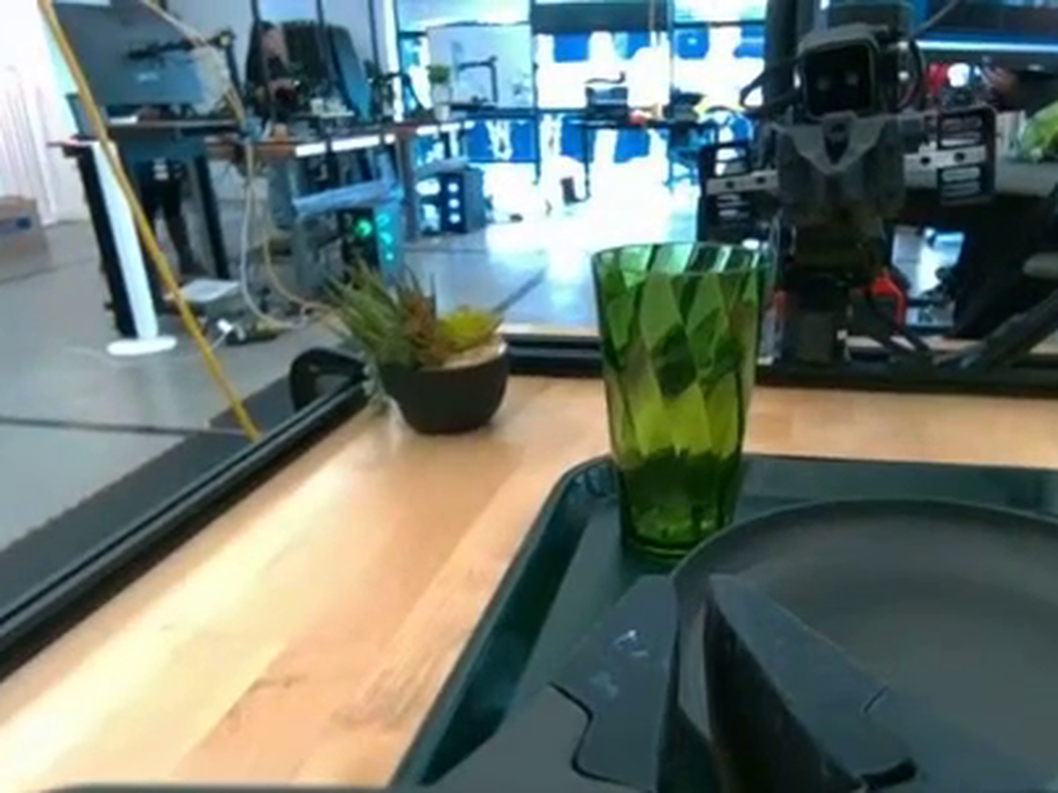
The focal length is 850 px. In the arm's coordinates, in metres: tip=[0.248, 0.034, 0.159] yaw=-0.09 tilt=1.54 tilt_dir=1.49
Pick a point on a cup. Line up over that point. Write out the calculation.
Cup: at (676, 290)
Spot straight below the gripper: below the picture
Offset right in the picture ≈ 0.018 m
Offset up in the picture ≈ 0.319 m
Picture right, in the arm's axes = (cos(yaw), sin(yaw)) = (cos(-0.09), sin(-0.09)) = (0.996, -0.090)
Picture up, in the arm's axes = (-sin(yaw), cos(yaw)) = (0.090, 0.996)
Move = offset right × picture right + offset up × picture up = 0.018 × (0.996, -0.090) + 0.319 × (0.090, 0.996) = (0.047, 0.316) m
Target = tip + move = (0.248, 0.034) + (0.047, 0.316) = (0.295, 0.350) m
Distance to move = √(0.047² + 0.316²) = 0.319 m
Lined up before moving (within 0.02 m)? 0.319 ≥ 0.02, so no
